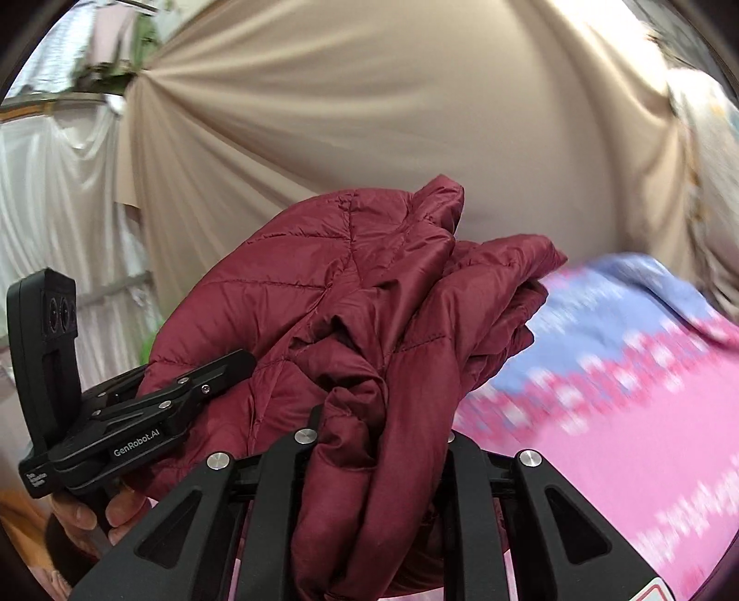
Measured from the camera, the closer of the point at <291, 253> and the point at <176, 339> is the point at <176, 339>.
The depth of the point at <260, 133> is 0.509 m.
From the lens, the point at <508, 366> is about 0.433 m away.
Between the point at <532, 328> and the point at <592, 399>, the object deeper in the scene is the point at <532, 328>.
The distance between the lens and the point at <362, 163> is 0.503 m.
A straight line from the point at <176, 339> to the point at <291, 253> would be 0.092 m long.
